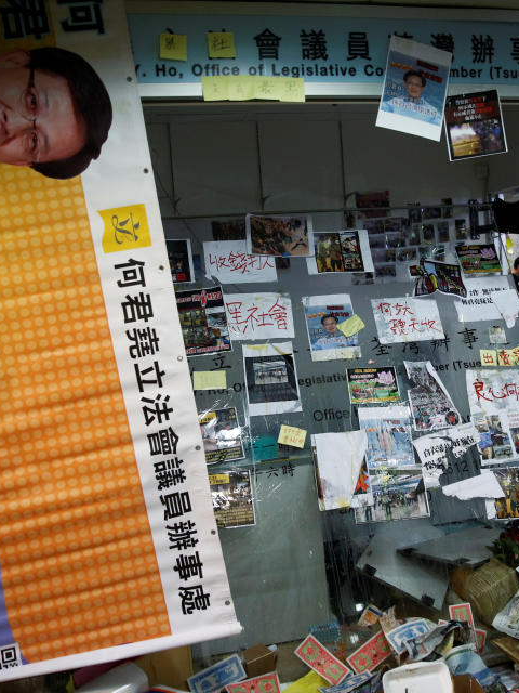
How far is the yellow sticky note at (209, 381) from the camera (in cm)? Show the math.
Endpoints: (192, 381), (226, 379)
Real size ≈ 15.4 cm
Size in pixels = √((226 - 192)² + (381 - 379)²) = 34 px
Focal length ≈ 600 px
Depth = focal length · real size / size in pixels = 600 · 15.4 / 34 = 271.8 cm
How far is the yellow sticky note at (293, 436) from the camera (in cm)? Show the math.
Endpoints: (278, 433), (306, 439)
Real size ≈ 12.9 cm
Size in pixels = √((306 - 278)² + (439 - 433)²) = 29 px
Depth = focal length · real size / size in pixels = 600 · 12.9 / 29 = 266.9 cm
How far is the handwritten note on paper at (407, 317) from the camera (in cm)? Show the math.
Endpoints: (374, 321), (440, 316)
Real size ≈ 33.3 cm
Size in pixels = √((440 - 374)² + (321 - 316)²) = 66 px
Depth = focal length · real size / size in pixels = 600 · 33.3 / 66 = 302.7 cm
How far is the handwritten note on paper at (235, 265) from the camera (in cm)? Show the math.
Endpoints: (203, 263), (275, 260)
Real size ≈ 34.2 cm
Size in pixels = √((275 - 203)² + (263 - 260)²) = 72 px
Depth = focal length · real size / size in pixels = 600 · 34.2 / 72 = 285.0 cm
